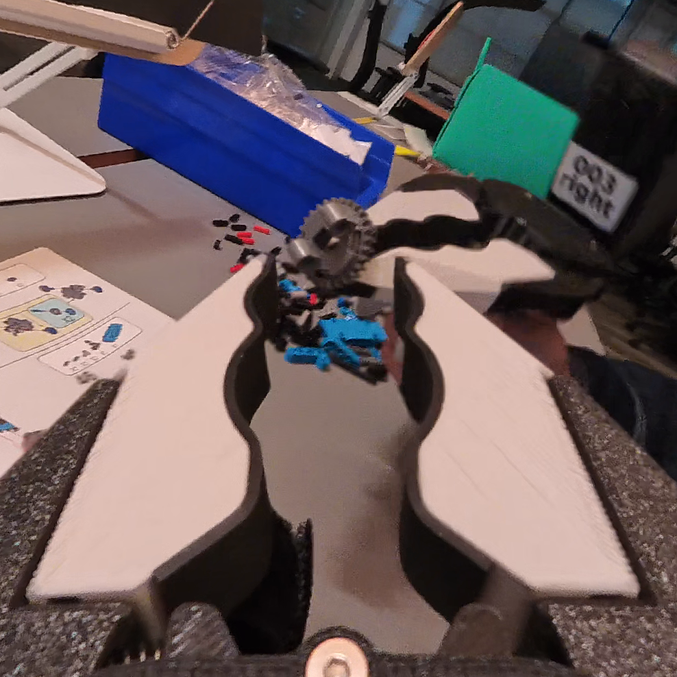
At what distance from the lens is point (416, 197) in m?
0.23

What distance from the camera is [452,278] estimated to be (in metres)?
0.20

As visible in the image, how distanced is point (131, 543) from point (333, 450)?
0.27m

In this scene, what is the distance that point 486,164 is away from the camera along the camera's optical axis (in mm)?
1421

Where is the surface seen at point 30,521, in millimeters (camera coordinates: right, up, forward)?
(-39, -23, 71)

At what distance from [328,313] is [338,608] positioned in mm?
256

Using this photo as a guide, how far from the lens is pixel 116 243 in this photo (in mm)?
403

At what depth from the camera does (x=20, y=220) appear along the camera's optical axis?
0.37 m

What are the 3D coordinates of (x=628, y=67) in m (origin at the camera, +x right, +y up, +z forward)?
(0.122, 0.114, 0.226)

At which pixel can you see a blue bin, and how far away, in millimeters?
(236, 135), 524 millimeters

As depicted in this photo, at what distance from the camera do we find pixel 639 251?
422.8 cm

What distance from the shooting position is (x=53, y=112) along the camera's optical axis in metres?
0.54

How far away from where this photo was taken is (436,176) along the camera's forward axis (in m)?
0.27

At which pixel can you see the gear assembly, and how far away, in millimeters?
[331,238], 169 millimeters

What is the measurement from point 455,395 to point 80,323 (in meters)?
0.28
